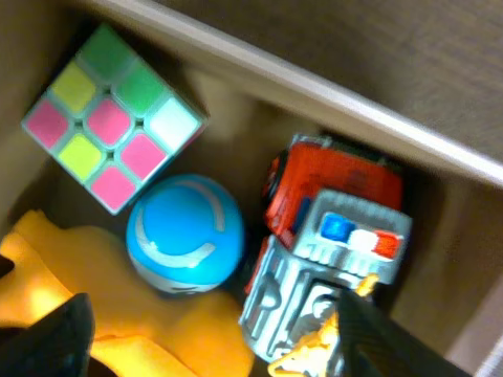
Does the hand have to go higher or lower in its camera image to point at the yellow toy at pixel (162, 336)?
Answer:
down
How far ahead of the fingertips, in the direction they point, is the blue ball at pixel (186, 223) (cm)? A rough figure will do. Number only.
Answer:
6
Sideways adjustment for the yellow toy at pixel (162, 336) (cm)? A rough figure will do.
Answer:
2 to the left
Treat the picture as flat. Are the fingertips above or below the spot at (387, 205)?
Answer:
below
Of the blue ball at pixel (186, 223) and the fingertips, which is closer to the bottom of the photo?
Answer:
the fingertips
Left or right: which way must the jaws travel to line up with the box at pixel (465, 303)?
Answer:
right
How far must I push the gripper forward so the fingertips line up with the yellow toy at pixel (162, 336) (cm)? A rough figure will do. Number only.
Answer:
4
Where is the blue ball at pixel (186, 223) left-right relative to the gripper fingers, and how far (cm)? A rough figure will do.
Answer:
1 to the left
